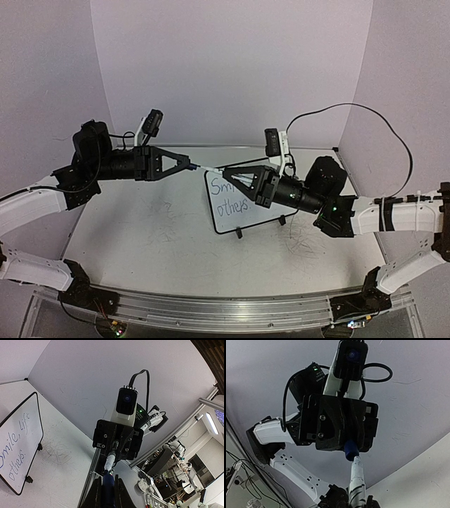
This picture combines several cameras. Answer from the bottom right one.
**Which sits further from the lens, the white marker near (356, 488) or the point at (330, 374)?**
the point at (330, 374)

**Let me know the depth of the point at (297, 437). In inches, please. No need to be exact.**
about 15in

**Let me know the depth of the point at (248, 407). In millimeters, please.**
about 659mm

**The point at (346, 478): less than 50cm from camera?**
no

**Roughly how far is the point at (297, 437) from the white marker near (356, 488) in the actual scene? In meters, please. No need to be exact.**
about 0.28m

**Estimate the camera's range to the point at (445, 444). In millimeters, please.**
about 613mm

